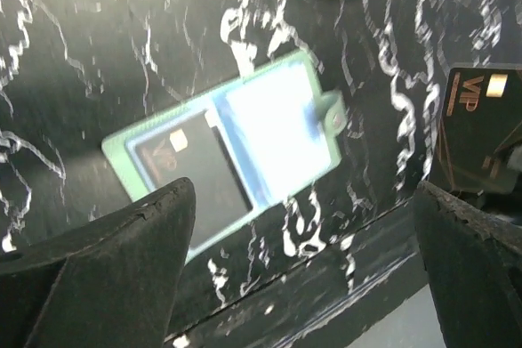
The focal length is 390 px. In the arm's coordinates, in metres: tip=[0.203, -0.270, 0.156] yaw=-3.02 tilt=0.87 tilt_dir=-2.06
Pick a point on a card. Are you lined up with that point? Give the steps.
Card: pixel (494, 96)
Spot straight below the gripper: (192, 133)
Gap right in the picture ≈ 0.121 m
Gap up in the picture ≈ 0.029 m
Picture right, in the arm's axes = (cos(yaw), sin(yaw)) = (cos(-3.02), sin(-3.02)) = (-0.993, -0.121)
Picture up, in the arm's axes = (-sin(yaw), cos(yaw)) = (0.121, -0.993)
Move = gap right · picture right + gap up · picture up = 0.121 · (-0.993, -0.121) + 0.029 · (0.121, -0.993) = (-0.117, -0.043) m
Target = tip + move = (0.203, -0.270) + (-0.117, -0.043) = (0.086, -0.313) m
Distance to move = √((-0.117)² + (-0.043)²) = 0.125 m
Lined up (within 0.02 m)? 0.125 ≥ 0.02, so no
